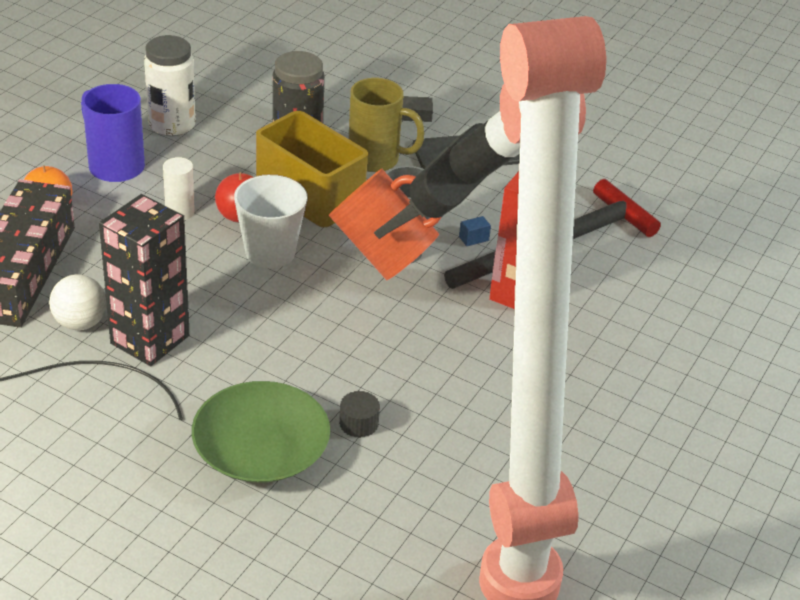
The distance between the lens and the block near (419, 106) is 2.11 m.
Ranking the box near (145, 278) and the surface at (314, 29) by depth, the farther comes out as the surface at (314, 29).
The z-distance from the camera to the jar near (298, 85) is 1.99 m.
The surface at (21, 205) lies at roughly 1.80 m from the camera.
The surface at (142, 386) sits 1.67 m from the camera.
The surface at (465, 340) sits 1.77 m from the camera.
The range from the camera to the surface at (325, 445) is 1.58 m.
